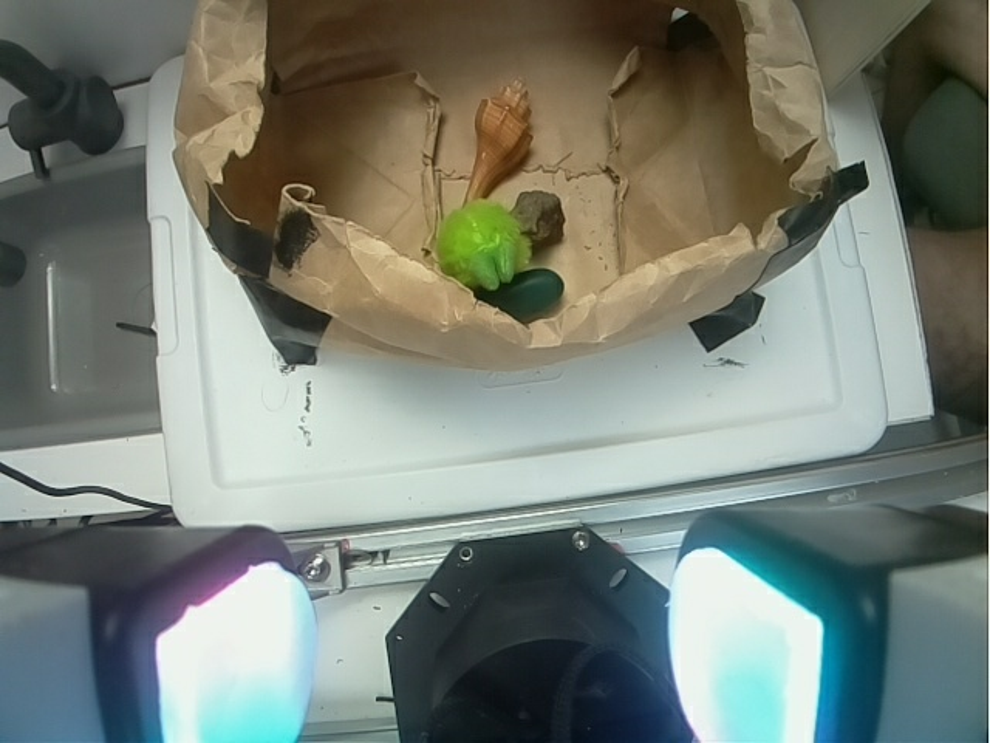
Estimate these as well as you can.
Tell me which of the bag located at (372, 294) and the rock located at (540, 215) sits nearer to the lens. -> The bag.
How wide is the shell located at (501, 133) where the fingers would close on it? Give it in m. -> 0.030 metres.
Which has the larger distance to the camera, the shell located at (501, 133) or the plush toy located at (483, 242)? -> The shell.
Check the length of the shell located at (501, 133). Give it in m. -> 0.055 metres.
